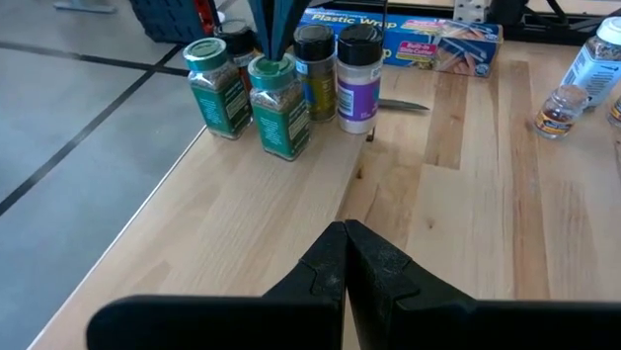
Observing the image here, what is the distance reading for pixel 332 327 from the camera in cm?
3.6

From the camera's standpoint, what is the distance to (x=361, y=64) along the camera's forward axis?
1.011ft

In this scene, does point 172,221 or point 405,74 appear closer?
point 172,221

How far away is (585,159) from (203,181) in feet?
1.471

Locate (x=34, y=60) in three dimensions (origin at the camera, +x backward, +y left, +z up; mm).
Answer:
(-2388, 2073, 854)

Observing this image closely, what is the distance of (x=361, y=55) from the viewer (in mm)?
302

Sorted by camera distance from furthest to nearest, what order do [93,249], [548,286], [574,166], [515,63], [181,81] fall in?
[181,81]
[93,249]
[515,63]
[574,166]
[548,286]

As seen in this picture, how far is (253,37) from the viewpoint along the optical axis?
348 millimetres

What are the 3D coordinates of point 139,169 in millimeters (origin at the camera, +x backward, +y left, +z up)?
(-1562, 838, 26)

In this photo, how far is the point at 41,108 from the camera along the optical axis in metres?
1.988

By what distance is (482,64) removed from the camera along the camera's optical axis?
48.0 cm

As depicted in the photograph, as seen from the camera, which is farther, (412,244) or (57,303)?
(57,303)

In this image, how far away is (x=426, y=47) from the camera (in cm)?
49.5

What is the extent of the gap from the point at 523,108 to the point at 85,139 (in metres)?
2.020

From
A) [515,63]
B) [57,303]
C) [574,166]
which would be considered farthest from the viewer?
[57,303]

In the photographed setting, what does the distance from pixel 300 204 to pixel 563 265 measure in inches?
10.21

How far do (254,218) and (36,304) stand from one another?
134.7cm

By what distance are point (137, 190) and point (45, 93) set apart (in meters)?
1.282

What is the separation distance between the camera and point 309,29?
335 millimetres

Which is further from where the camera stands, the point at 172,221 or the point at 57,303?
the point at 57,303

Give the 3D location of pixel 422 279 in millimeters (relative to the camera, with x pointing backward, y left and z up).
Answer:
(-65, -23, -21)

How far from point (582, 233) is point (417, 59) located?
1.079 feet

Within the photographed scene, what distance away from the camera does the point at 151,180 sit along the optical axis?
1505 mm
